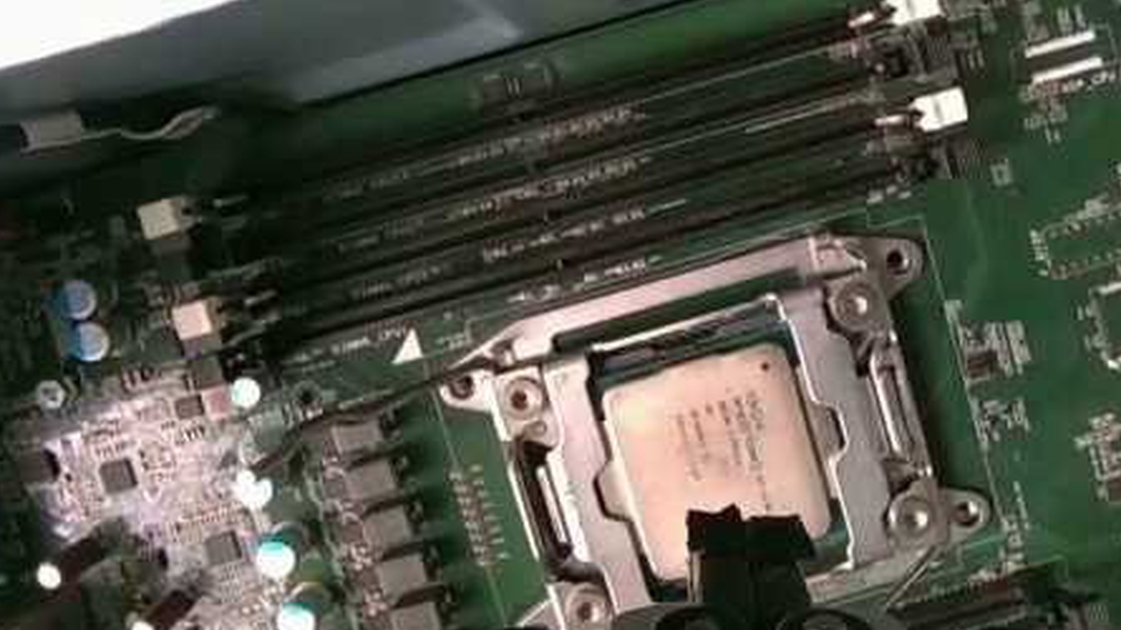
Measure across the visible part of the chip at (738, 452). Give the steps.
Physical span ≈ 3.8 cm
Opposite edges: (626, 487), (806, 432)
Span in pixels = √((806 - 626)² + (487 - 432)²) = 188 px
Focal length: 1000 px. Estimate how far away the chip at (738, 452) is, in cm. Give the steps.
Depth = focal length · physical span / span in pixels = 1000 · 3.8 / 188 = 20.2 cm
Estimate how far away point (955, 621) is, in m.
0.208
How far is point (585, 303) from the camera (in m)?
0.205
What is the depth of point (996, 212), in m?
0.207
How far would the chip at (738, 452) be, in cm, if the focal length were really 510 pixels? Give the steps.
Depth = focal length · physical span / span in pixels = 510 · 3.8 / 188 = 10.3 cm
